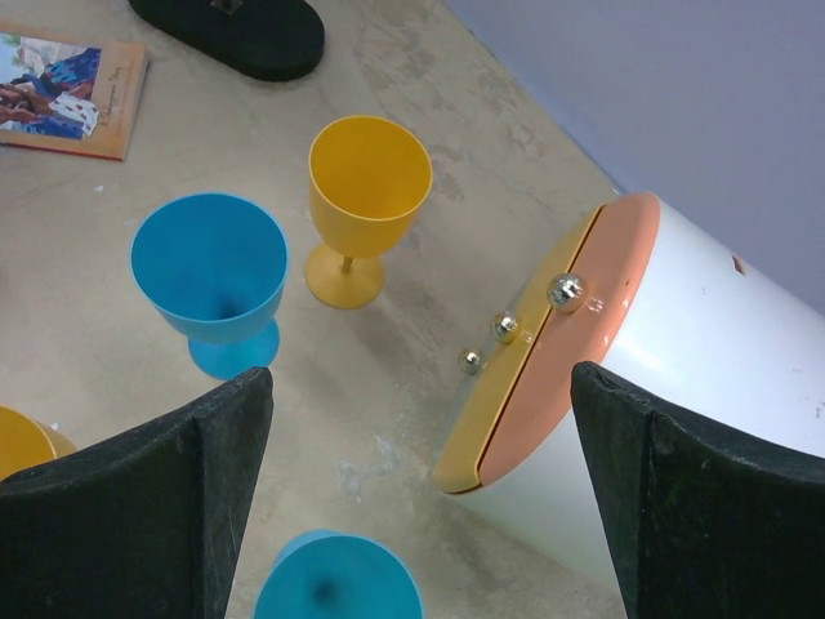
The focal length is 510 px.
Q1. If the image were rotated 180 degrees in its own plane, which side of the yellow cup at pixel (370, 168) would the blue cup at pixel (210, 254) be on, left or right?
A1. right

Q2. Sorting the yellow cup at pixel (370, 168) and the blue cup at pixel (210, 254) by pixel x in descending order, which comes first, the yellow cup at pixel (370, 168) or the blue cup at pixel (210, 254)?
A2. the yellow cup

